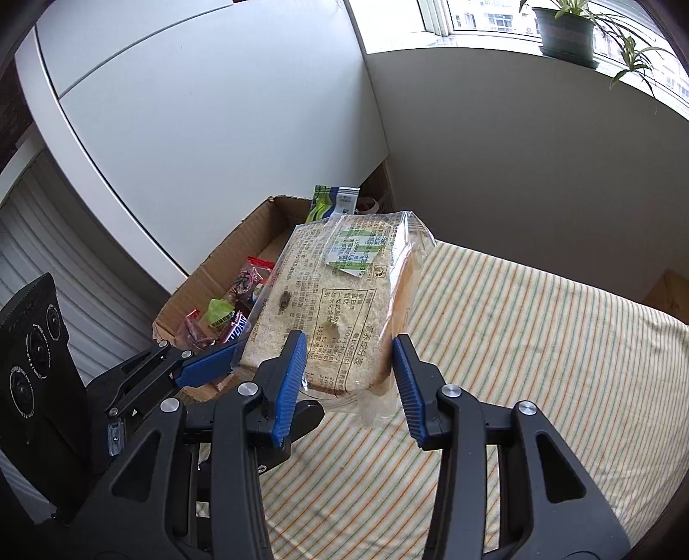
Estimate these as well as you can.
Tell me if the white cabinet at (194, 112) is beyond 16cm from the camera. Write 1 for yes and 0 for no. -> 1
Tell me if pixel (160, 261) is beyond 78cm from the camera. Write 1 for yes and 0 for no. -> 0
Tell me if pixel (223, 315) is beyond 50cm from the camera. Write 1 for yes and 0 for no. -> 0
Tell me if pixel (179, 322) is beyond 50cm from the camera. Write 1 for yes and 0 for no. -> 0
